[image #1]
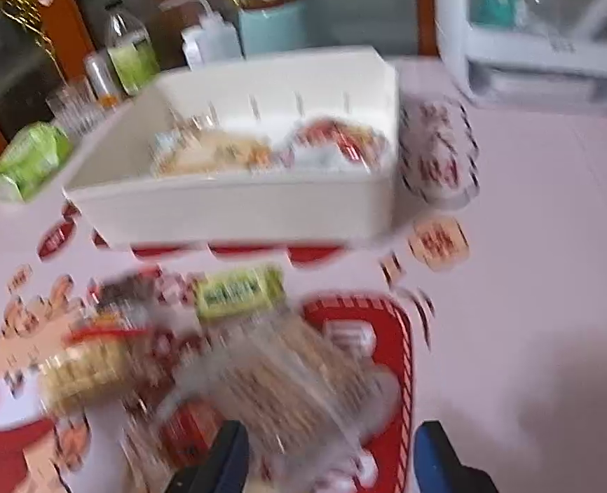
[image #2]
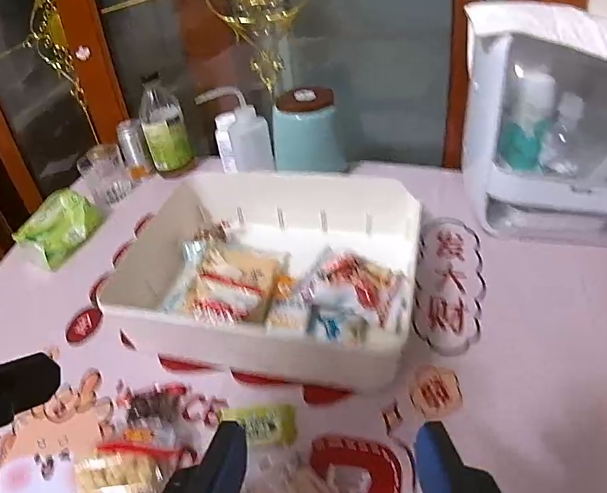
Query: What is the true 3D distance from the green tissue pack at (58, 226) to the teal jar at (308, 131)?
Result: Around 16.8 inches, point to point.
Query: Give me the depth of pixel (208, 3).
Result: Looks like 24.2 inches.
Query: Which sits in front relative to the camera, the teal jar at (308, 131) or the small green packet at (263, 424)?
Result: The small green packet is closer to the camera.
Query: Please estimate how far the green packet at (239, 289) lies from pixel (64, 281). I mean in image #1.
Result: It's about 8.9 inches.
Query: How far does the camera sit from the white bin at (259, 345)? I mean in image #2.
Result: 14.5 inches, roughly.
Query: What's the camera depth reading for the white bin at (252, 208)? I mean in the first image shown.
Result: Roughly 13.8 inches from the viewpoint.
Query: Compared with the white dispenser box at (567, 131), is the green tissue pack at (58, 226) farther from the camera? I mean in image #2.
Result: Yes.
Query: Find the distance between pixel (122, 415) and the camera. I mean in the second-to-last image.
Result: 11.6 inches or so.
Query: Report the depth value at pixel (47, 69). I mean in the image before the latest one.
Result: Around 31.5 inches.
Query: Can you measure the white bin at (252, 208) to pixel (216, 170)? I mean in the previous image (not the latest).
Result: That's roughly 3.8 inches.
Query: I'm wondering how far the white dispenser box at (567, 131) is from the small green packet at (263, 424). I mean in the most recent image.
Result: Best guess: 18.4 inches.
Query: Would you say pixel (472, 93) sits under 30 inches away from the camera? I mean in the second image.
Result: Yes.
